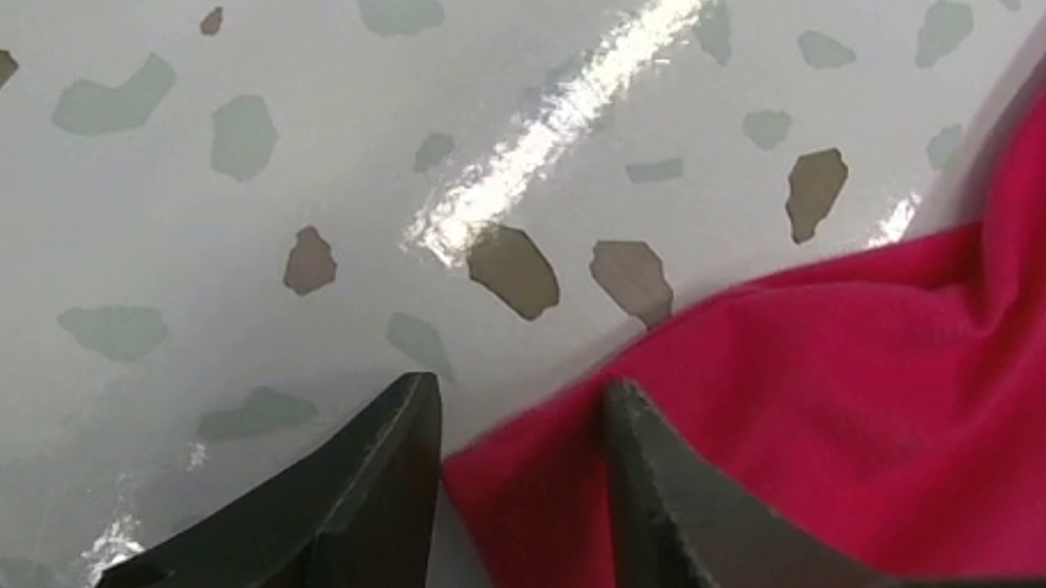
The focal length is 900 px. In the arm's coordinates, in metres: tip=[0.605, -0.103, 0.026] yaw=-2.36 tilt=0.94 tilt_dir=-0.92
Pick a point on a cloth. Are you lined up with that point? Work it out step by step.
Cloth: at (1042, 389)
Going straight down, the gripper lands at: (512, 390)
Error right in the picture ≈ 0.100 m
Error up in the picture ≈ 0.000 m
Picture right, in the arm's axes = (cos(yaw), sin(yaw)) = (cos(-2.36), sin(-2.36)) = (-0.710, -0.704)
Picture up, in the arm's axes = (-sin(yaw), cos(yaw)) = (0.704, -0.710)
Move = error right × picture right + error up × picture up = 0.100 × (-0.710, -0.704) + 0.000 × (0.704, -0.710) = (-0.071, -0.070) m
Goal = tip + move = (0.605, -0.103) + (-0.071, -0.070) = (0.534, -0.173) m
Distance to move = √((-0.071)² + (-0.070)²) = 0.100 m
Lined up (within 0.02 m)? 0.100 ≥ 0.02, so no
